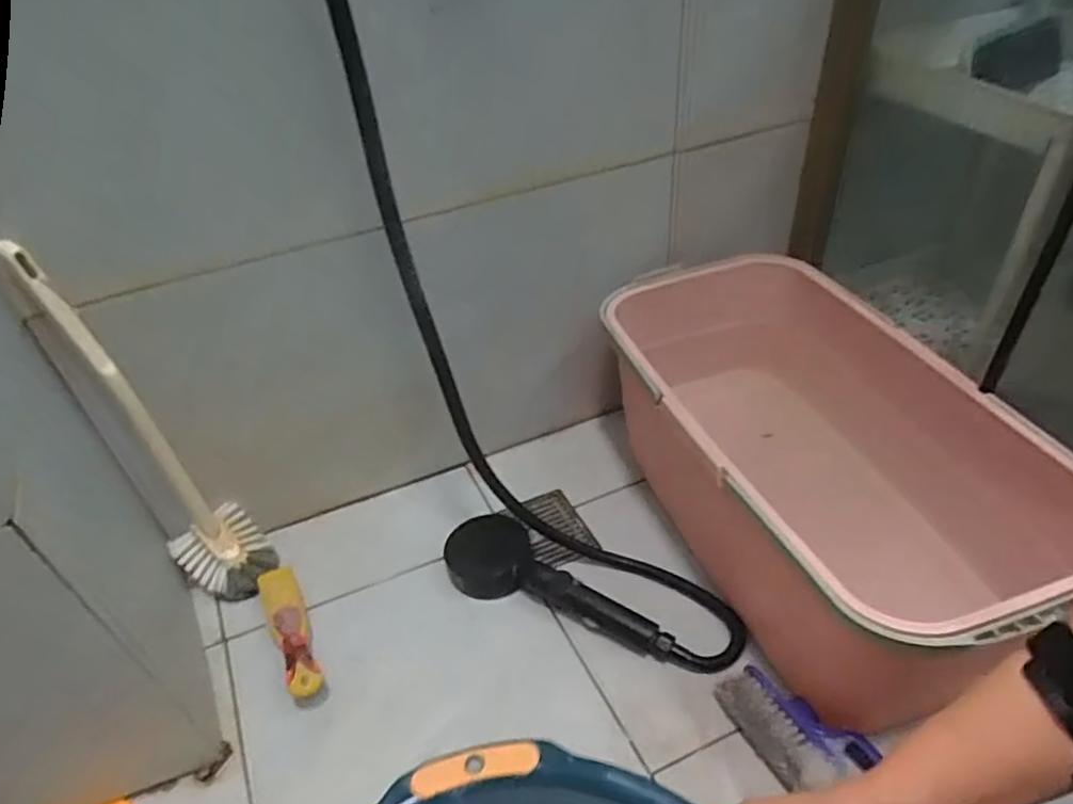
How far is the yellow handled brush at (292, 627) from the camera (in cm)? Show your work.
Opposite edges: (272, 569), (312, 703)
True size parallel to the image plane ≈ 13.5 cm
Apparent size = √((312 − 272)² + (703 − 569)²) = 140 px
Focal length ≈ 700 px
Depth = focal length × true size ÷ apparent size = 700 × 13.5 ÷ 140 = 67.5 cm
